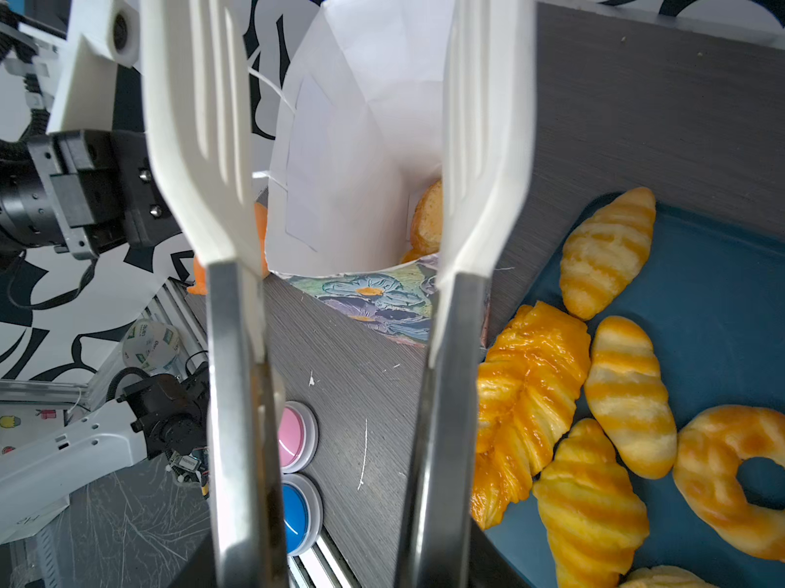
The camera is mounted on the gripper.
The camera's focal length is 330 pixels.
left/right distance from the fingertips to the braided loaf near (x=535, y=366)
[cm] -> 19.3 cm to the right
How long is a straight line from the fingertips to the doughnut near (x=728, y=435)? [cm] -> 35.6 cm
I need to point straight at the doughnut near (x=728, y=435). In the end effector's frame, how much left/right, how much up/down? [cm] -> 30.9 cm to the right, then 12.4 cm down
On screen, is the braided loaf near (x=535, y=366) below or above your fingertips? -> Above
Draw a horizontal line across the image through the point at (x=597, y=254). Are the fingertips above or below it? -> Below
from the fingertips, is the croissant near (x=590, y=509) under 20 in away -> Yes
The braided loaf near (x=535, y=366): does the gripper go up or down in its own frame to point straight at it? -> Down
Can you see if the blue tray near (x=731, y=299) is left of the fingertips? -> No
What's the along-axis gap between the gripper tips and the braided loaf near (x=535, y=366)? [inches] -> 7.9 in
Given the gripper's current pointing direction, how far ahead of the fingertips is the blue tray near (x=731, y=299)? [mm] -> 203 mm
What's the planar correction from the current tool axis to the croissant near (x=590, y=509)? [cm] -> 20.4 cm to the right, then 17.9 cm down
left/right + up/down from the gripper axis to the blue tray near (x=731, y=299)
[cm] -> 35.6 cm to the right, then 4.9 cm down
